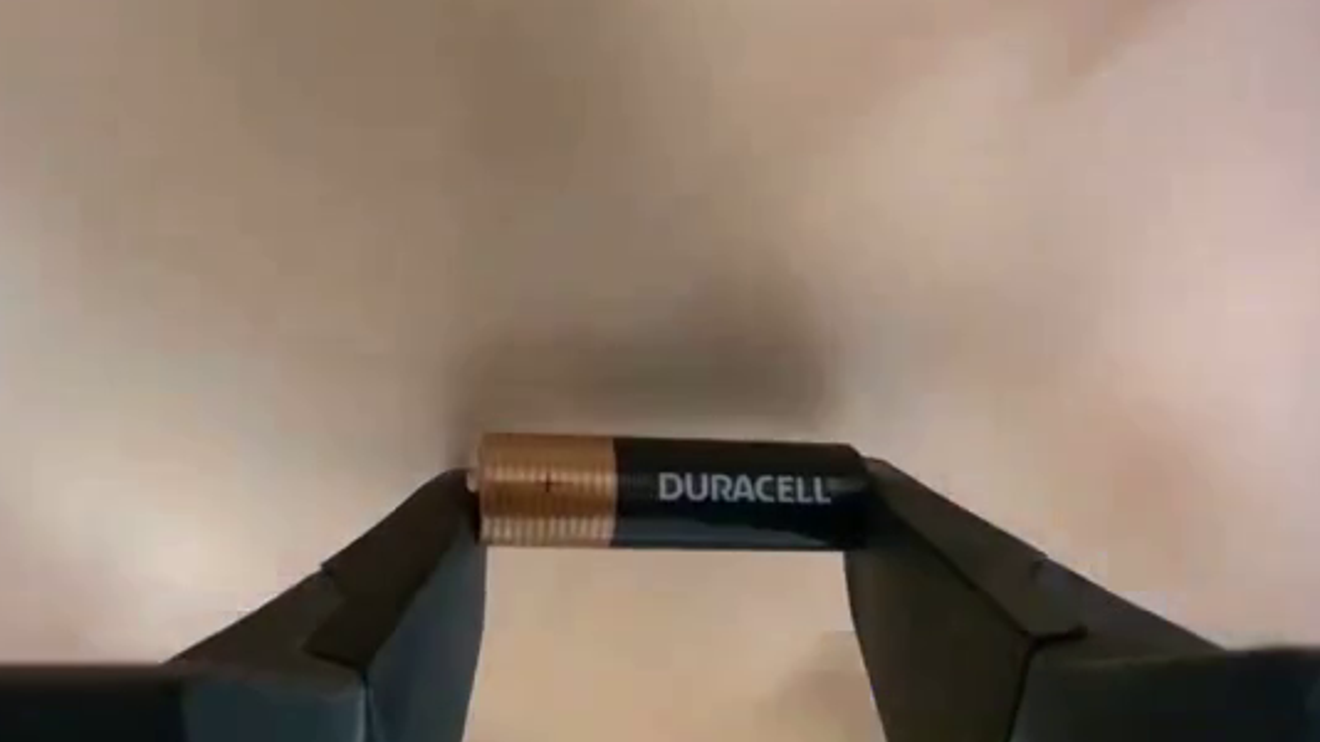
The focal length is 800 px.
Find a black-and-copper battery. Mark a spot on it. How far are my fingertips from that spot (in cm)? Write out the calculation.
Where the fingertips would meet: at (643, 510), depth ≈ 10.9 cm
Black-and-copper battery: at (572, 488), depth ≈ 8.9 cm
Ahead = object depth − fingertip depth = 8.9 − 10.9 = -2.0 cm
Right of the fingertips ≈ -1.0 cm
Down from the fingertips ≈ -0.6 cm
Total distance = √(ahead² + right² + down²) = √((-2.0)² + (-1.0)² + (-0.6)²) = 2.3 cm
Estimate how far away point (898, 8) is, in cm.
8.2
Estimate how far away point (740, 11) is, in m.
0.080
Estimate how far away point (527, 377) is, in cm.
10.1
